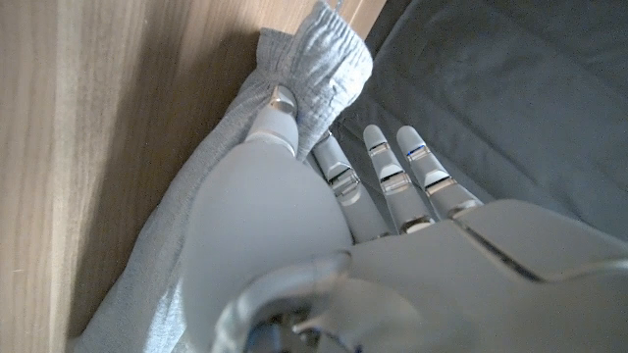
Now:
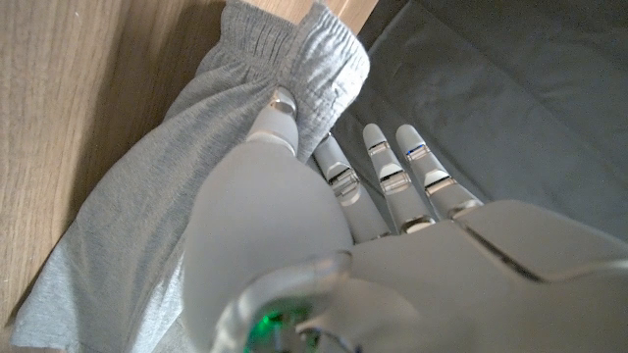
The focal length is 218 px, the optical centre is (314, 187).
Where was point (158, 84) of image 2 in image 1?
[209, 87]
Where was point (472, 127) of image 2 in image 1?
[507, 102]
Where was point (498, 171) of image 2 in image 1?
[538, 145]
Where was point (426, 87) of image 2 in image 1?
[454, 65]
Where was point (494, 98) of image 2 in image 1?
[530, 69]
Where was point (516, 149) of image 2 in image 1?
[557, 120]
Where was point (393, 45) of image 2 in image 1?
[417, 24]
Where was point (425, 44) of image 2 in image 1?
[451, 19]
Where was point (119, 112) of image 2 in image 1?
[177, 117]
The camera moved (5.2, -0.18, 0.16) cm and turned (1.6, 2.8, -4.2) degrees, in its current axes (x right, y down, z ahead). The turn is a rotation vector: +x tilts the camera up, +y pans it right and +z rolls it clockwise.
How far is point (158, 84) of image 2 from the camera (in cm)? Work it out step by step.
In image 1: (209, 87)
Lens distortion: small, but non-square pixels can throw off triangulation
Depth ≈ 25.1 cm
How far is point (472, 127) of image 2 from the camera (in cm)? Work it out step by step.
In image 1: (507, 102)
Lens distortion: small, but non-square pixels can throw off triangulation
Depth ≈ 56.6 cm
